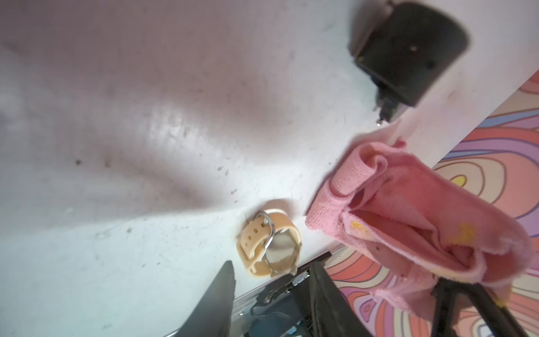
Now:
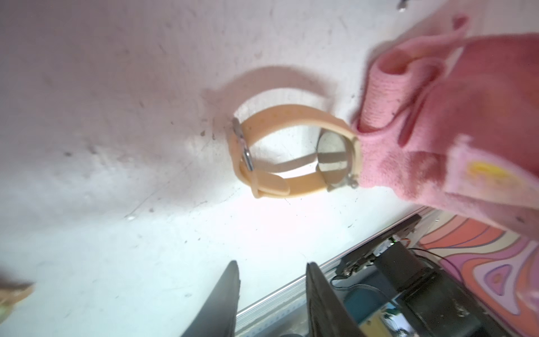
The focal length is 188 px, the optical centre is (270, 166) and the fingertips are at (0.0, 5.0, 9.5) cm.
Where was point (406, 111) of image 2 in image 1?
[360, 185]
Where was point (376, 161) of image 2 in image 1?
[334, 217]
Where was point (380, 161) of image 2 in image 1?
[335, 216]
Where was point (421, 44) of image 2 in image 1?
[381, 147]
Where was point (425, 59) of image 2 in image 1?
[381, 157]
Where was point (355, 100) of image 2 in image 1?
[330, 167]
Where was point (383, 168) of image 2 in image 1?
[333, 221]
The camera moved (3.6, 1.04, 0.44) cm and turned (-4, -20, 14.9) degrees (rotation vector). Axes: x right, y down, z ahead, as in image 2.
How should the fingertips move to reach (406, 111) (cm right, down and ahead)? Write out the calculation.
Same point in image 1: (360, 185)
Lens distortion: small
Without the rotation = (360, 185) rotated by (4, 20, -14.9) degrees = (462, 135)
Shift in x = 462 − 406 = 56 px
Pixels from centre = 462 − 270 = 192 px
Depth = (focal length × move right − pixels from centre × move ahead) / shift = (188 × 3.6 − 192 × 0.44) / 56 = (676.8 − 84.48) / 56 = 592.32 / 56 = 10.6 cm
Right of the camera ≈ 7.7 cm
Down from the camera ≈ -2.9 cm
From the fingertips = (right, down, depth) − fingertips = (7.7, -2.9, 10.6) − (0.0, 5.0, 9.5) = (7.7, -7.9, 1.1) cm
If I closed now, would that point be between the fingertips? no
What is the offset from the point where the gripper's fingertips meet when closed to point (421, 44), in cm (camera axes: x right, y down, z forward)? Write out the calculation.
Same point in image 1: (381, 147)
Lens distortion: small
Without the rotation = (381, 147) rotated by (4, 20, -14.9) degrees = (486, 76)
Shift in x = 486 − 421 = 65 px
Pixels from centre = 486 − 270 = 216 px
Depth = (focal length × move right − pixels from centre × move ahead) / shift = (188 × 3.6 − 216 × 0.44) / 65 = (676.8 − 95.04) / 65 = 581.76 / 65 = 9.0 cm
Right of the camera ≈ 7.2 cm
Down from the camera ≈ -5.4 cm
From the fingertips = (right, down, depth) − fingertips = (7.2, -5.4, 9.0) − (0.0, 5.0, 9.5) = (7.2, -10.4, -0.5) cm
If I closed now, would that point be between the fingertips? no
